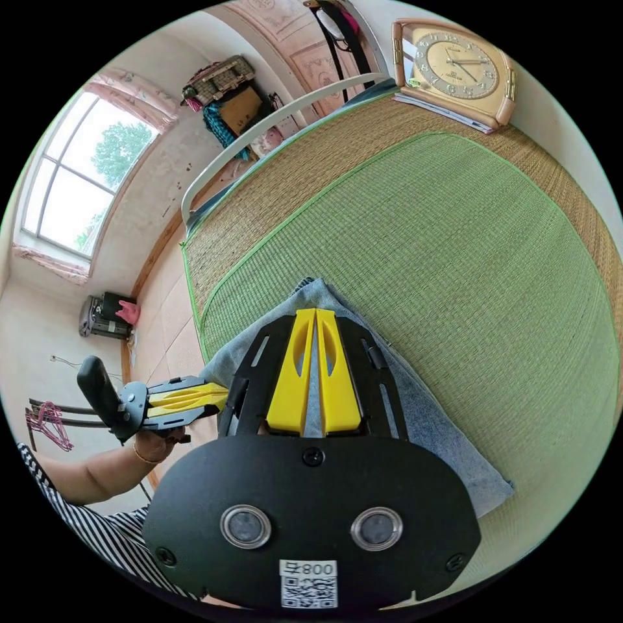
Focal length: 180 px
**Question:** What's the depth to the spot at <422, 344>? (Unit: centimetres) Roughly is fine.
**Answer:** The camera is 19 cm from the spot at <422, 344>.

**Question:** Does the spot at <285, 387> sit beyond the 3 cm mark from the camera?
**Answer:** yes

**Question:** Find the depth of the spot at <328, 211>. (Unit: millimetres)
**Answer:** About 273 mm.

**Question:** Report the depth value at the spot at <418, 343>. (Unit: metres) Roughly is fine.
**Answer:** Looks like 0.19 m.

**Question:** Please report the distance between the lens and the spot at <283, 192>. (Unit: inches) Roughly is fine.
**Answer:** 13 in, roughly.

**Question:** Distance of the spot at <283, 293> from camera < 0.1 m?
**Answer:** no

